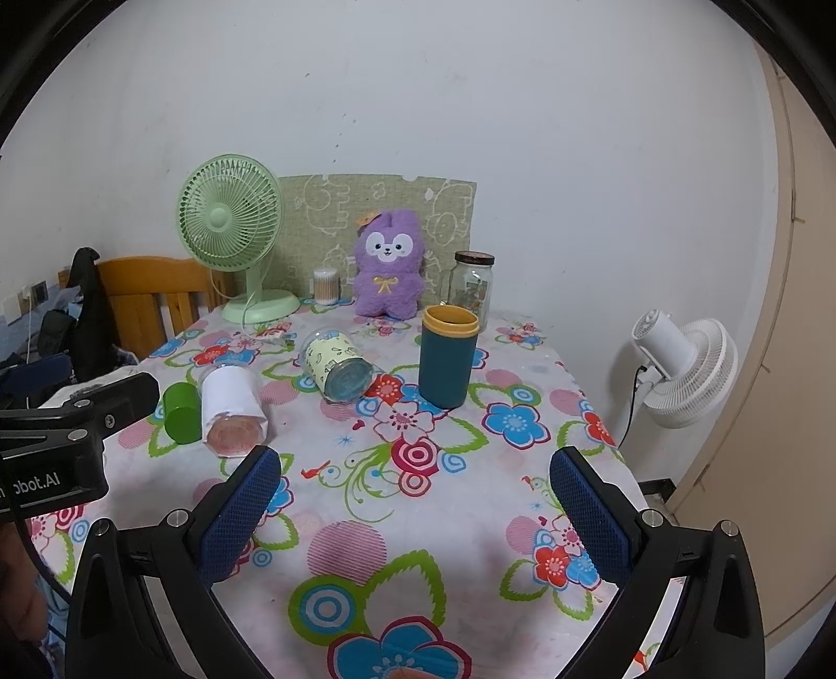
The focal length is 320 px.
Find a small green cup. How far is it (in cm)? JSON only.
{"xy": [181, 399], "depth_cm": 26.7}
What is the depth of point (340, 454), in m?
0.299
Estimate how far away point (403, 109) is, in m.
0.530
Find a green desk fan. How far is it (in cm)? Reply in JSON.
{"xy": [230, 199], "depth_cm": 43.0}
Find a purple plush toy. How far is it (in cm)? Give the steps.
Location: (390, 246)
Endpoints: (357, 264), (420, 264)
Size in the image = 420 - 357 = 63 px
Real size ~ 12.5 cm
Distance = focal length * real size / size in the image = 320 * 12.5 / 63 = 63.5 cm
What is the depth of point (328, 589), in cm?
17.4
